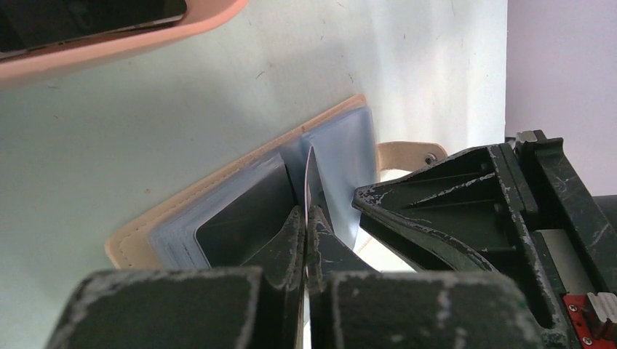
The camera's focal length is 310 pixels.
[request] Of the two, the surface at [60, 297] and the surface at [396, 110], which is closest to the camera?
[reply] the surface at [60, 297]
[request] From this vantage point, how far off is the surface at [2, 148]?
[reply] 8.5 cm
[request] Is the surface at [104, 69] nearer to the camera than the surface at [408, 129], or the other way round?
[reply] the surface at [104, 69]
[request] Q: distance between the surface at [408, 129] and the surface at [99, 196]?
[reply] 21.9 cm
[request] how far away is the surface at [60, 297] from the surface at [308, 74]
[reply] 13.8 cm
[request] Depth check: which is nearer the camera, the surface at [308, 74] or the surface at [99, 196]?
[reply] the surface at [99, 196]
